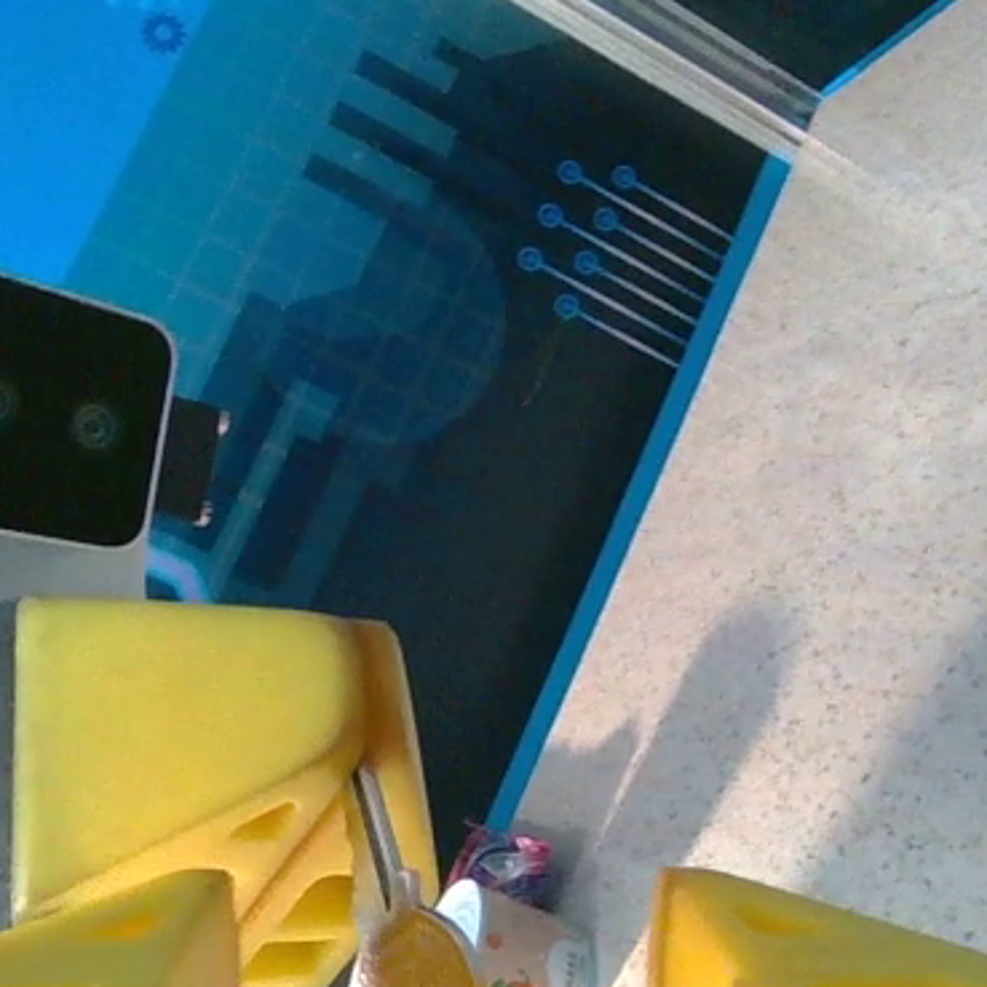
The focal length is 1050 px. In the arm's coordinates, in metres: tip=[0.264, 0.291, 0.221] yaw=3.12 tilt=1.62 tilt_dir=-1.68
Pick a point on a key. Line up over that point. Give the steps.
Key: pixel (413, 966)
Spot straight below the gripper: right of the picture
Gap right in the picture ≈ -0.019 m
Gap up in the picture ≈ 0.016 m
Picture right, in the arm's axes = (cos(yaw), sin(yaw)) = (cos(3.12), sin(3.12)) = (-1.000, 0.022)
Picture up, in the arm's axes = (-sin(yaw), cos(yaw)) = (-0.022, -1.000)
Move = gap right × picture right + gap up × picture up = -0.019 × (-1.000, 0.022) + 0.016 × (-0.022, -1.000) = (0.019, -0.016) m
New position = tip + move = (0.264, 0.291) + (0.019, -0.016) = (0.283, 0.275) m
Length of the move = √(0.019² + (-0.016)²) = 0.025 m
Lined up to begin with (within 0.02 m)? 0.025 ≥ 0.02, so no
